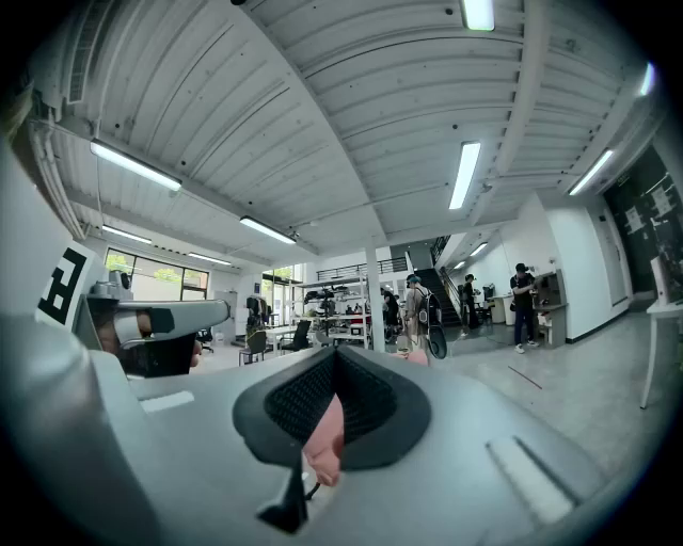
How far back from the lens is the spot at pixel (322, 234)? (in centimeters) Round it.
That's 346 centimeters.
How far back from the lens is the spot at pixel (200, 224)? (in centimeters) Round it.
That's 254 centimeters.
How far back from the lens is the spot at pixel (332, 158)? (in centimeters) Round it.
That's 163 centimeters.
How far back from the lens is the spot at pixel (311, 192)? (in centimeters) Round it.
That's 218 centimeters.
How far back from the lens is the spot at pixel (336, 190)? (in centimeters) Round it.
That's 217 centimeters.
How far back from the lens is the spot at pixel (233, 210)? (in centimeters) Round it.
That's 215 centimeters.
